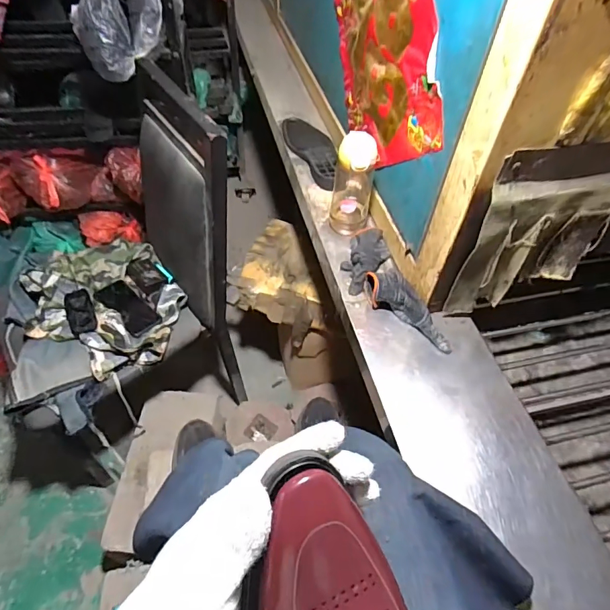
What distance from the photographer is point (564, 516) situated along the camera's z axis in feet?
1.833

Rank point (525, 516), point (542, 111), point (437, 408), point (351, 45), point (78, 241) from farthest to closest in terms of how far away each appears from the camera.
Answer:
point (78, 241), point (351, 45), point (437, 408), point (525, 516), point (542, 111)

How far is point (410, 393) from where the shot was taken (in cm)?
66.1

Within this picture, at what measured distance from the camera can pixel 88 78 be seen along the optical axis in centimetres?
159.0

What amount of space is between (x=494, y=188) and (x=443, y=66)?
6.96 inches

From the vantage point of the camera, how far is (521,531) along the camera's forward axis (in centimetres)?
54.5

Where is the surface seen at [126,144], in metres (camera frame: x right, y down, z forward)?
(-0.568, -0.512, 1.365)

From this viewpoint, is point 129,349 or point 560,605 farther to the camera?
point 129,349

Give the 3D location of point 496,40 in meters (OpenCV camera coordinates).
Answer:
(0.205, -0.282, 0.458)

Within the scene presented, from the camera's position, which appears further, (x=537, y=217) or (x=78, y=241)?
(x=78, y=241)

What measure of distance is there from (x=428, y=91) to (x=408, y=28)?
0.372ft

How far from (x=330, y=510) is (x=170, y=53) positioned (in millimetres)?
1196

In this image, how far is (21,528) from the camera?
3.741 feet

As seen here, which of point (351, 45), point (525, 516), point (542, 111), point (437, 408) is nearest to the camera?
point (542, 111)

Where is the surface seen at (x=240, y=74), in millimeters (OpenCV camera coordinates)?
(-261, -931, 1730)

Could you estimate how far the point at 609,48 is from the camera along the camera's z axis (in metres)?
0.425

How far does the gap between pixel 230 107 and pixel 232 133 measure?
0.122m

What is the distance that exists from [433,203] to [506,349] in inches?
16.18

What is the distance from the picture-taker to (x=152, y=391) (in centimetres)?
132.0

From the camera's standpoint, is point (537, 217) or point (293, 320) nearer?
point (537, 217)

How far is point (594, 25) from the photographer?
0.408 m

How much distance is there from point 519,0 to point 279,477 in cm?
48.8

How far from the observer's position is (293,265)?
121.0 cm
